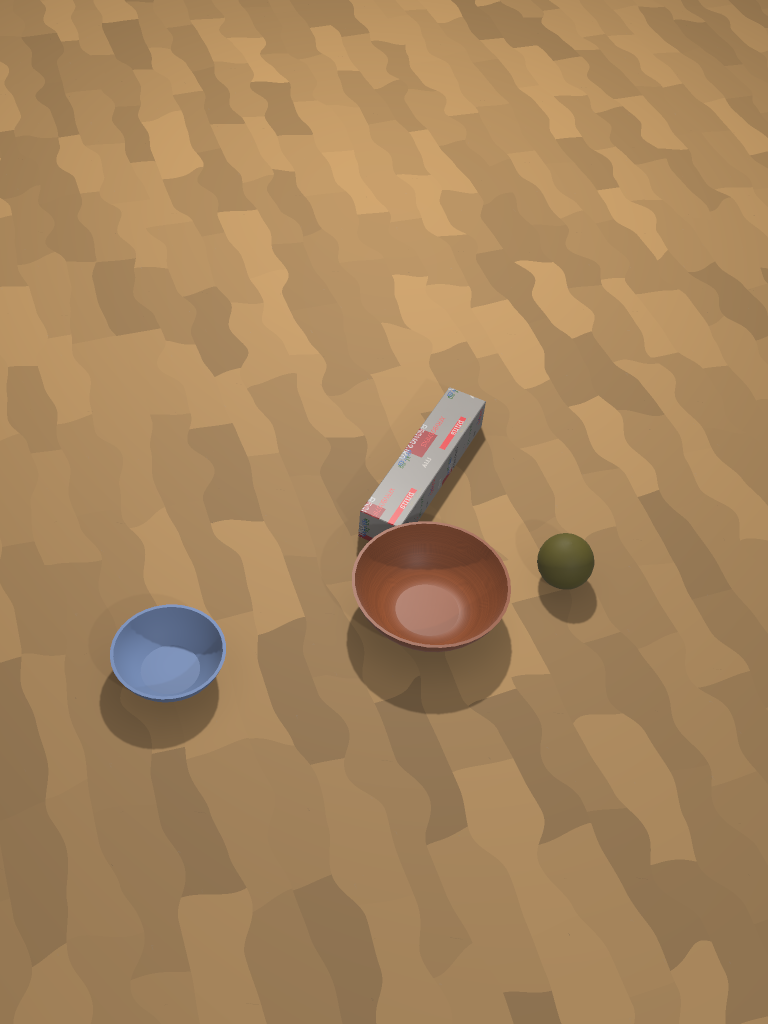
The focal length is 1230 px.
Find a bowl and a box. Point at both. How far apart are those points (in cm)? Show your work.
Bowl: at (431, 586), depth ≈ 123.0 cm
Box: at (423, 464), depth ≈ 129.0 cm
Offset across the image ≈ 12.5 cm
Depth offset = 129.0 - 123.0 = 6.0 cm
Total distance = sqrt(offset across the image^2 + depth offset^2) = sqrt(12.5^2 + 6.0^2) = 13.9 cm
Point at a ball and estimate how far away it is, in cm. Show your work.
Pixel: (565, 561)
Edges: (537, 561), (593, 561)
Apparent span = 593 - 537 = 56 px
Physical span ≈ 5.5 cm
Distance = focal length * physical span / apparent span = 1230 * 5.5 / 56 = 120.8 cm
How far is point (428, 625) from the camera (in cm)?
119.8
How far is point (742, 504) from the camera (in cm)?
133.9
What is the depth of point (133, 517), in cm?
126.9
